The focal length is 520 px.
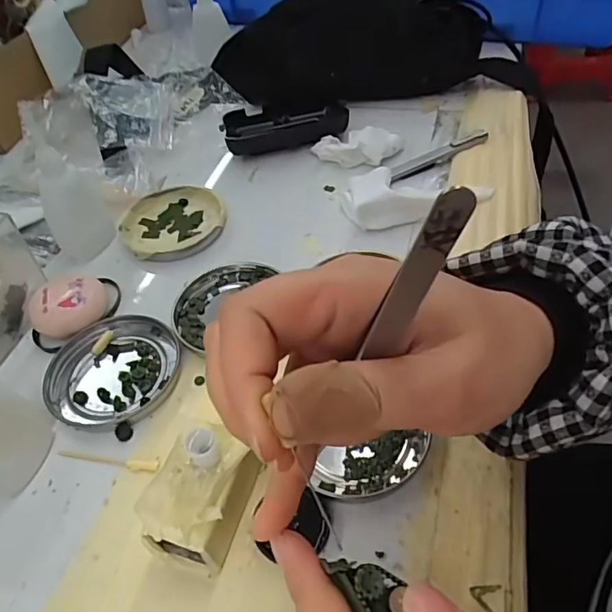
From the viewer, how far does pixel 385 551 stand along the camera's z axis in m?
0.237

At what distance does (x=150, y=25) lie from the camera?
0.709 m

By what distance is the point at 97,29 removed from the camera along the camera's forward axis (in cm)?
65.4

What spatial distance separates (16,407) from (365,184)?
0.270 m

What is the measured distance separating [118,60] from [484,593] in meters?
0.578

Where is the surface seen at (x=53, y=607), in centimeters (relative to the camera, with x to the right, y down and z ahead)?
(-11.3, 13.5, 23.5)

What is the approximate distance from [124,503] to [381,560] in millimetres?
129

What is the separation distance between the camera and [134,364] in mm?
320

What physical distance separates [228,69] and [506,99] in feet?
0.901

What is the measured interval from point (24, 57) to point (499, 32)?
1.585 feet

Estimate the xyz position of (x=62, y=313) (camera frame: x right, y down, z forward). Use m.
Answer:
(-0.154, 0.005, 0.331)

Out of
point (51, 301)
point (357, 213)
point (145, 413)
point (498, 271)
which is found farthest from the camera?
point (357, 213)

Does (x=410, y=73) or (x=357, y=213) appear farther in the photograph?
(x=410, y=73)

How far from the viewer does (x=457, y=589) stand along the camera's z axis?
0.737ft

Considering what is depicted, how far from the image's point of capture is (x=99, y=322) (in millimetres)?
336

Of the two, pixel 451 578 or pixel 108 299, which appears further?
pixel 108 299

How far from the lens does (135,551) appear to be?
24.7cm

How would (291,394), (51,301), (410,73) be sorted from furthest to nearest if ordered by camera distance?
(410,73) → (51,301) → (291,394)

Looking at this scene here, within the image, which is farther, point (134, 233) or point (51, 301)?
point (134, 233)

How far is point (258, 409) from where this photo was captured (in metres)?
0.141

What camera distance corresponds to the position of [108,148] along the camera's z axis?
0.472m

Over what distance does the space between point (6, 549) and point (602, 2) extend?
2.093 ft

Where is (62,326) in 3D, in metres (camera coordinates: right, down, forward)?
(-0.154, 0.013, 0.332)
